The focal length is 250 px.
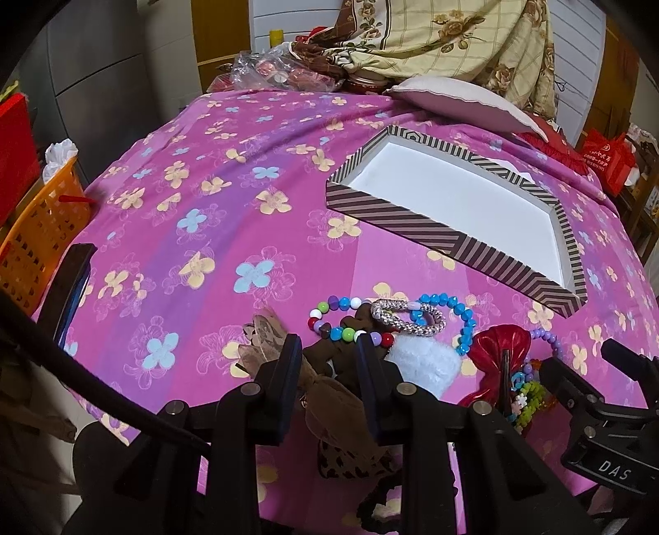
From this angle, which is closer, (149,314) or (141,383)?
(141,383)

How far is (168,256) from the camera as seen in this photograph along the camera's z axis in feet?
0.784

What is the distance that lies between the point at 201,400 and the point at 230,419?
130 mm

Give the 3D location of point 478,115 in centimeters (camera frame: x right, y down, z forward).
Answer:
(35.8, -38.8, 43.9)

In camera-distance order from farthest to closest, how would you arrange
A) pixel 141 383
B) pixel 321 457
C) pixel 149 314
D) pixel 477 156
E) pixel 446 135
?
pixel 446 135
pixel 477 156
pixel 149 314
pixel 141 383
pixel 321 457

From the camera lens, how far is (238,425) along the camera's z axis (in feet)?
0.196

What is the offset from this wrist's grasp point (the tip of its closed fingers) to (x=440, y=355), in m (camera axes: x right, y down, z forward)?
(0.071, 0.016, 0.014)

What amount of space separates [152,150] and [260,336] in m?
0.542

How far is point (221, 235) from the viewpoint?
25.5 centimetres

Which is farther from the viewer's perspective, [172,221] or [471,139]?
[471,139]

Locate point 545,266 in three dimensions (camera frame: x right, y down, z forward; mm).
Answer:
(281, -12, 242)

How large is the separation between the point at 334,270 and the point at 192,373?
0.507 ft

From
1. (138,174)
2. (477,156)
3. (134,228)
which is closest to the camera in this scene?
(134,228)

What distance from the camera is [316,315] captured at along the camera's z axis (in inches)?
7.81

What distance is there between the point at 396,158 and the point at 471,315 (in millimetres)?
274

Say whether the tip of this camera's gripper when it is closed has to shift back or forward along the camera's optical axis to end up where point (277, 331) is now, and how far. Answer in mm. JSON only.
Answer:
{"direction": "forward", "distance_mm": 33}

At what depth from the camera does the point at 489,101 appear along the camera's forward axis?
1.298 feet

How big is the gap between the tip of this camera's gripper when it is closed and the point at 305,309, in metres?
0.081

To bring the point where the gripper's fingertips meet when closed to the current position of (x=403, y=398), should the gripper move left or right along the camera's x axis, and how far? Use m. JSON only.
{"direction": "right", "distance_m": 0.023}

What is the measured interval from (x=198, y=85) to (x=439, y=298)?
1.632 meters

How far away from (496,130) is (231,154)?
25.32 inches

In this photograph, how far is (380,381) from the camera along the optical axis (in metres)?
0.082

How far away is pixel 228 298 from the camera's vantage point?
0.698 feet

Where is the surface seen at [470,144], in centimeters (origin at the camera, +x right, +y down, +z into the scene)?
(31.2, -29.2, 44.3)

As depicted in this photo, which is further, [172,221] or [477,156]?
[477,156]

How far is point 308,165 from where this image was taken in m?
0.325

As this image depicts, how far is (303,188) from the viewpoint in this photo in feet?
1.008
